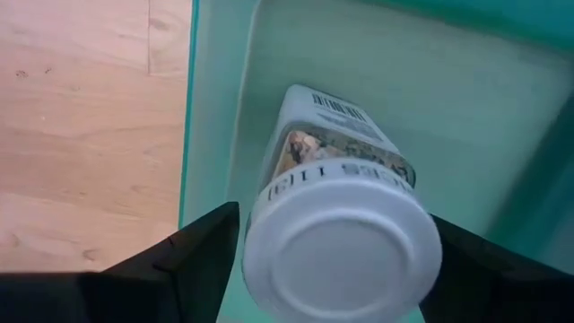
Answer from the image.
<question>Depth of the teal tray near (215,135) from the viewer?</question>
<answer>16.8 cm</answer>
<question>Range to the white cap near (341,251)?</question>
<answer>6.6 cm</answer>
<question>Which is nearer to the camera, would you say: point (488,285) or point (26,208)?</question>
<answer>point (488,285)</answer>
